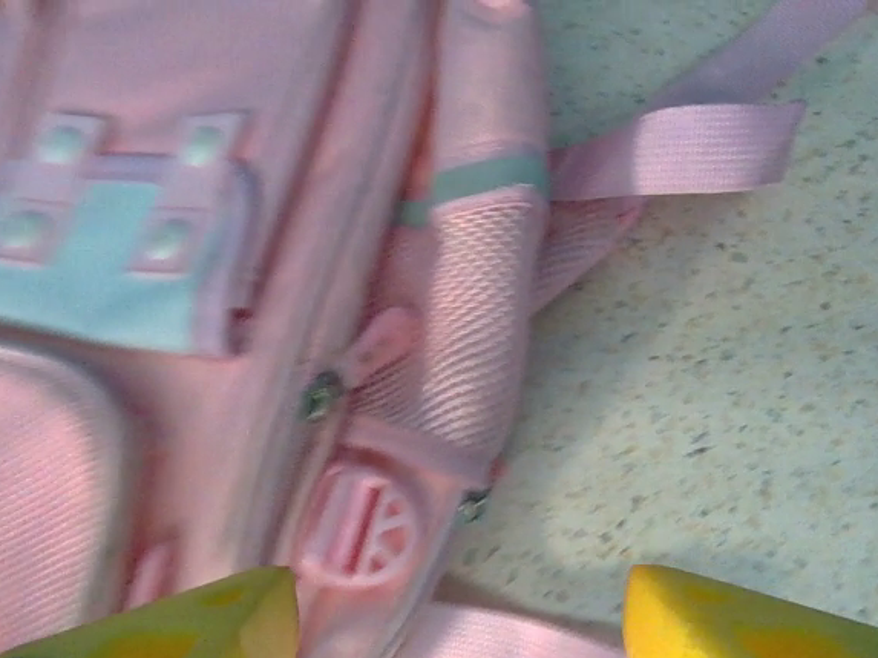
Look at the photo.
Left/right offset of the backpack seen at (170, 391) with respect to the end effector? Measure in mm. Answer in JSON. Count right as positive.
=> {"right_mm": -81}
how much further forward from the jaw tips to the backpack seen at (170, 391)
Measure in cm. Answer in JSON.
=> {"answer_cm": 8.1}
